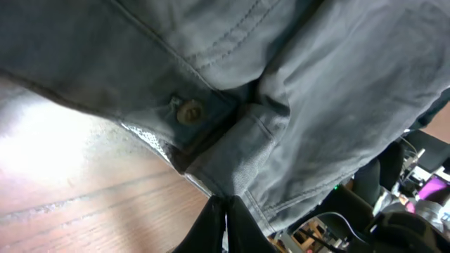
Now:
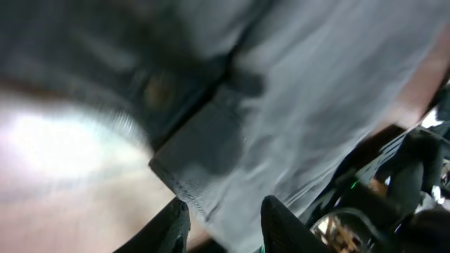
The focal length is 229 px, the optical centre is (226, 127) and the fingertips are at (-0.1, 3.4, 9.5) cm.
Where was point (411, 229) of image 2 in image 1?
[384, 229]
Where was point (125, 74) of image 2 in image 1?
[164, 100]
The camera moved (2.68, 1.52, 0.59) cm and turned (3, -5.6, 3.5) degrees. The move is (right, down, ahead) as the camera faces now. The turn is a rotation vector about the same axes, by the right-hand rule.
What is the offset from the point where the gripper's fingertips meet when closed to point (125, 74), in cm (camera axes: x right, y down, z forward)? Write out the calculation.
Match in image 1: (164, 100)
Lens distortion: small
Without the rotation = (164, 100) rotated by (-3, 5.6, -3.5) degrees = (187, 116)
Disparity in x = 187 − 125 = 62 px
Pixels from centre = 187 − 226 = -39 px
Depth = (focal length × move right − pixels from centre × move ahead) / disparity = (229 × 2.68 − (-39) × 0.59) / 62 = (613.72 − (-23.01)) / 62 = 636.73 / 62 = 10.3 cm
Right of the camera = (x − centre x) × depth / focal length = (125 − 226) × 10.3 / 229 = -4.5 cm
Down from the camera = (y − centre y) × depth / focal length = (74 − 127) × 10.3 / 229 = -2.4 cm
Offset = (right, down, depth) − fingertips = (-4.5, -2.4, 10.3) − (-0.1, 3.4, 9.5) = (-4.4, -5.8, 0.8) cm
Between the fingers? no
